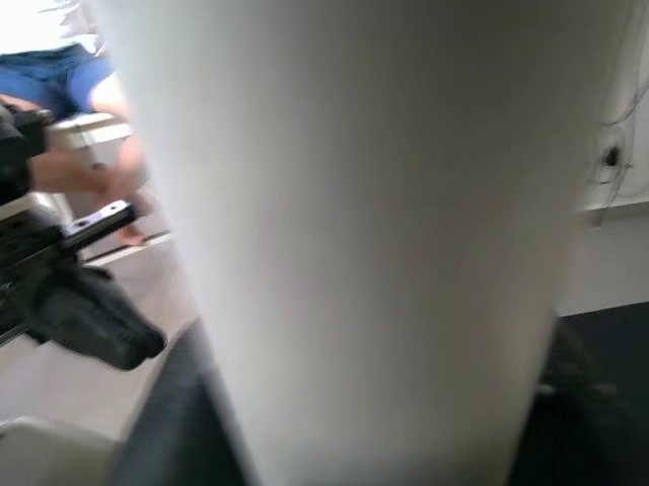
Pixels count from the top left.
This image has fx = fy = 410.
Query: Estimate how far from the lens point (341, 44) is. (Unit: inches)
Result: 1.7 in
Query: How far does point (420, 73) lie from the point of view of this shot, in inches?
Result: 1.7 in
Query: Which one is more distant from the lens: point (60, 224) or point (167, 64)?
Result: point (60, 224)
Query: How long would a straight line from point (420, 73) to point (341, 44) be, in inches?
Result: 0.4 in
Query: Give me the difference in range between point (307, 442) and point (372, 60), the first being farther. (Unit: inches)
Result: 0.9 in
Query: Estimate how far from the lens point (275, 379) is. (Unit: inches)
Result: 2.4 in
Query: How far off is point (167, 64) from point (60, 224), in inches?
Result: 7.9 in
